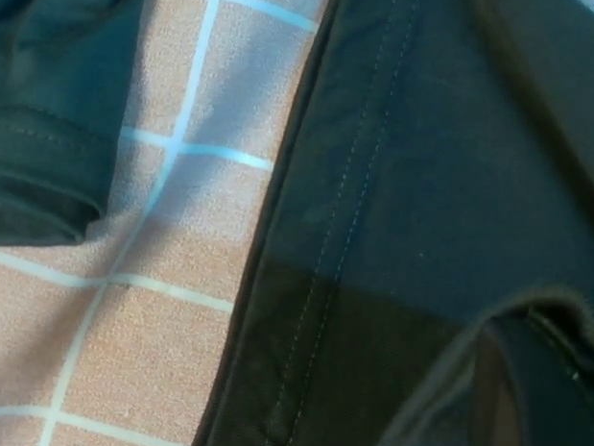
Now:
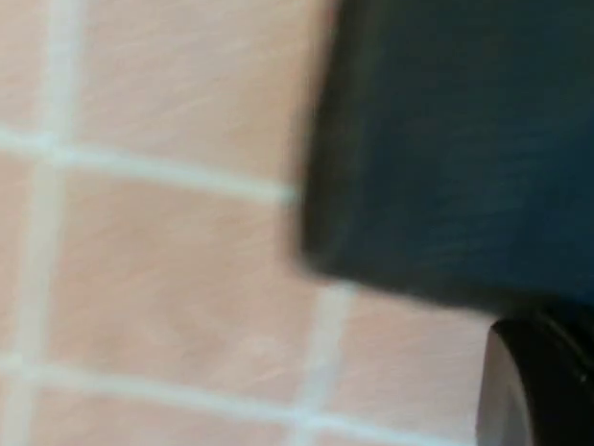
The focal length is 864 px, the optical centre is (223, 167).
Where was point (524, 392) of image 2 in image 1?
on the gripper
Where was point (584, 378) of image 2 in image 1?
on the gripper
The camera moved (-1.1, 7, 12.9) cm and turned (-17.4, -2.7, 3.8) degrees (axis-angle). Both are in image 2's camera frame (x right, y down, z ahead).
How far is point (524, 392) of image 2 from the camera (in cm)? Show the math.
Same point in image 1: it moves with the camera, so can't triangulate
Depth by eye ≈ 9.8 cm
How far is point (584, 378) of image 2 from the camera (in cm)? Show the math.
Same point in image 1: it moves with the camera, so can't triangulate
Depth by eye ≈ 9.8 cm
